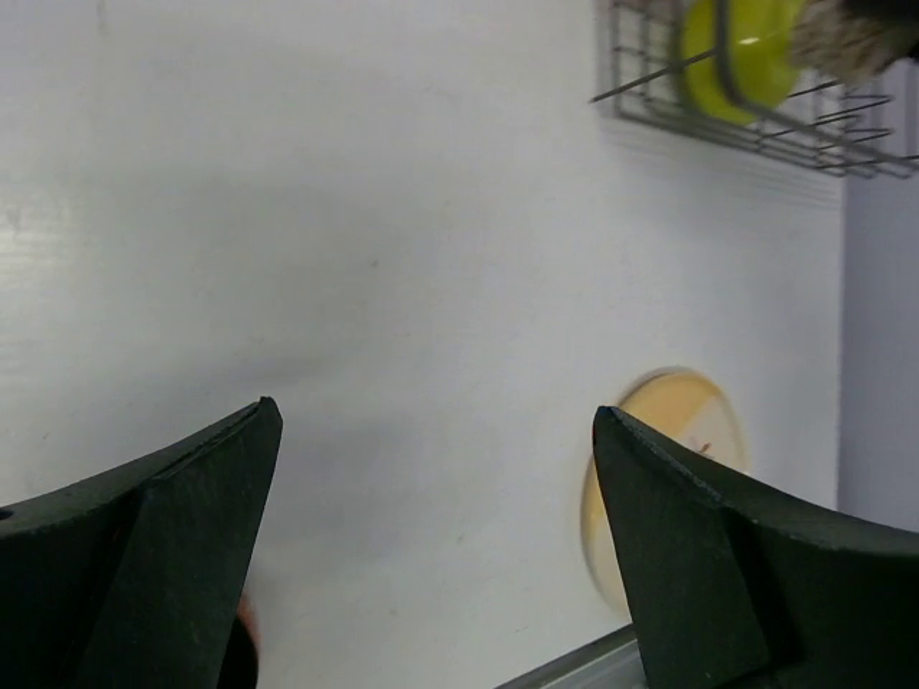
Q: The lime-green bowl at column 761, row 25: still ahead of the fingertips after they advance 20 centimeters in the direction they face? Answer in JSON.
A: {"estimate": true}
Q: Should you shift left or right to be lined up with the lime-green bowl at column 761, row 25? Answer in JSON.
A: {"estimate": "right"}
